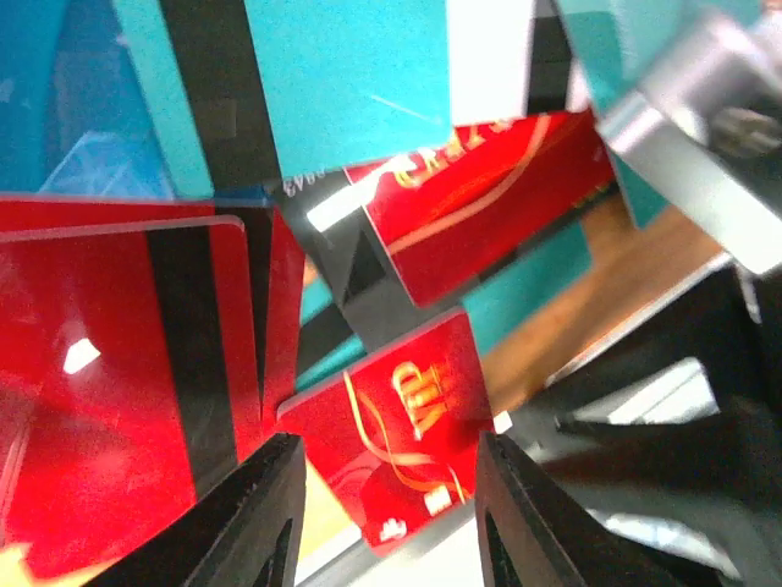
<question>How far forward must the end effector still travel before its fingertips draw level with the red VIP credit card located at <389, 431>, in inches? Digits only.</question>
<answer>1.3</answer>
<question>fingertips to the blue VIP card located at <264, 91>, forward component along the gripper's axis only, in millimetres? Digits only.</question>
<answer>16</answer>
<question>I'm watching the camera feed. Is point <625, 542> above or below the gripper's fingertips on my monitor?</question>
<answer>Below.</answer>
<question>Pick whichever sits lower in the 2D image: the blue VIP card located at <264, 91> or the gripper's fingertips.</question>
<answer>The gripper's fingertips.</answer>
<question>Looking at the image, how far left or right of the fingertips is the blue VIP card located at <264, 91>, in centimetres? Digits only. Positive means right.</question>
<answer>-2.2</answer>
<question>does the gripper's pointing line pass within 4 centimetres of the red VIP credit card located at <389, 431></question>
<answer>Yes.</answer>
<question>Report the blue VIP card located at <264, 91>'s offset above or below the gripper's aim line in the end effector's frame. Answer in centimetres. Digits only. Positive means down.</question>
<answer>-6.7</answer>
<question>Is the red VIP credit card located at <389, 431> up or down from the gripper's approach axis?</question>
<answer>down</answer>
